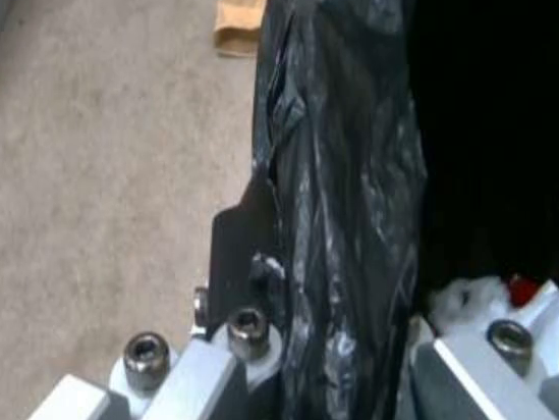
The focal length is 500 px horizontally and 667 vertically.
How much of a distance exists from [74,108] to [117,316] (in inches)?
10.97

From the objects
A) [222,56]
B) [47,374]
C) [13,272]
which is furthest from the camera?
[222,56]

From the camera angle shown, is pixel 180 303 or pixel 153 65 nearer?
pixel 180 303

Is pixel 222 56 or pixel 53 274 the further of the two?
pixel 222 56

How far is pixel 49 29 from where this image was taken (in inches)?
30.10

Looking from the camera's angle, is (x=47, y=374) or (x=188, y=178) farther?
(x=188, y=178)

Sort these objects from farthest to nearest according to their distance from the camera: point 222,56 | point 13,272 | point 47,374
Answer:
point 222,56 → point 13,272 → point 47,374

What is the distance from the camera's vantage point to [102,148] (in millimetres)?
615

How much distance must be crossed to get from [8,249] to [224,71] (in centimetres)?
31.8

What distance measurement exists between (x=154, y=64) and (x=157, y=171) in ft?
0.53

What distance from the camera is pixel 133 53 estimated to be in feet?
2.32

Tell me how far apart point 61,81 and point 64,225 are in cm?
21.7

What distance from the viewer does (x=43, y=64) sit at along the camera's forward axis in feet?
2.36

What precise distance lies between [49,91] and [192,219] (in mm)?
310

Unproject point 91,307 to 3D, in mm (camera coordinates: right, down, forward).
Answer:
(-195, 76, 496)

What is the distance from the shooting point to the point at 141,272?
51.1cm

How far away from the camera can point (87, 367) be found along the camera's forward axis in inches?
18.19

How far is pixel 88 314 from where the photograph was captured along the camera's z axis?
491 millimetres

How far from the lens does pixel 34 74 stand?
27.94 inches

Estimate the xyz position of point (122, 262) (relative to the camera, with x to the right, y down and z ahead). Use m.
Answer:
(-0.169, 0.042, 0.521)

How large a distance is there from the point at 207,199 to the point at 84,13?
1.305ft

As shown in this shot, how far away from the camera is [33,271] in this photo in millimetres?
526

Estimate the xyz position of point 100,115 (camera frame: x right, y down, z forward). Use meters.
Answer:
(-0.241, -0.095, 0.646)
